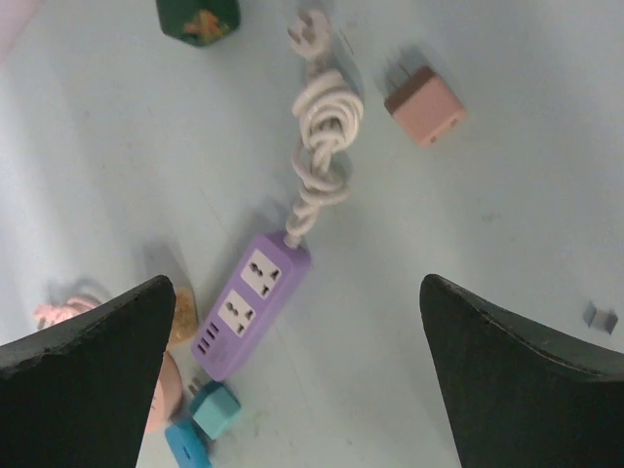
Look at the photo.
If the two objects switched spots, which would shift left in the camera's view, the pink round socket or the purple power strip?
the purple power strip
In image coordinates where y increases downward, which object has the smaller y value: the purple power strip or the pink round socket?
the purple power strip
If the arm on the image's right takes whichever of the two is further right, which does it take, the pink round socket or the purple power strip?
the purple power strip
